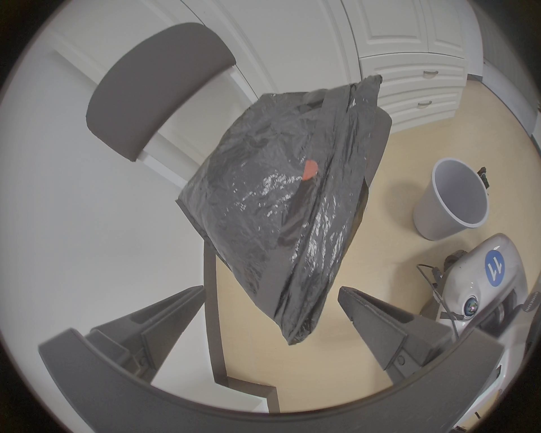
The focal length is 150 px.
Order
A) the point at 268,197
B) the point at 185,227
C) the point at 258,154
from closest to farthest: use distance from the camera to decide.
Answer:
the point at 268,197 < the point at 258,154 < the point at 185,227

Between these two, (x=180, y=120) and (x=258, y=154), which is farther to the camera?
(x=180, y=120)

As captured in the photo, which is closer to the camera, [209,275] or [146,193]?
[146,193]

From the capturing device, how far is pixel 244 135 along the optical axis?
26.2 centimetres

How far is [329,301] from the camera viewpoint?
48.9 cm

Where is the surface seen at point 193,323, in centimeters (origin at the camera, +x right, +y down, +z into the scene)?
(-35.3, 48.9, 53.4)

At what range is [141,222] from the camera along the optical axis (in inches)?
19.83

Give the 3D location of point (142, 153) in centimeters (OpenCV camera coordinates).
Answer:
(-30.1, -15.1, 25.8)

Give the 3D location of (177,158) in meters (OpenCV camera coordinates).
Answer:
(-0.416, -0.265, 0.561)

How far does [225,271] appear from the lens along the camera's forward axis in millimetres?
769

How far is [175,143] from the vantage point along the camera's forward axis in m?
0.514

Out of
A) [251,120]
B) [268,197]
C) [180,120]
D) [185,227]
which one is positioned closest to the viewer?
[268,197]

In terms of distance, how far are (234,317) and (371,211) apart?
0.820 m

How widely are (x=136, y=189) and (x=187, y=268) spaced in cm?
45.8

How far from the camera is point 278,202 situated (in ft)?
0.575

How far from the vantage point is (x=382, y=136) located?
188 millimetres

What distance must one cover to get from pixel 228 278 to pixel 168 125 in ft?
2.537

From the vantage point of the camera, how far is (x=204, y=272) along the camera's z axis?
72.7cm

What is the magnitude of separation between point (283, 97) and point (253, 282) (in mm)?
390

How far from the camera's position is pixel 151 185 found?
0.585 m

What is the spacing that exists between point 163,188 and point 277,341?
0.918 m

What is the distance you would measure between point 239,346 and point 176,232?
0.656 m

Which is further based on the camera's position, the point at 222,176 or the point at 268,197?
the point at 222,176
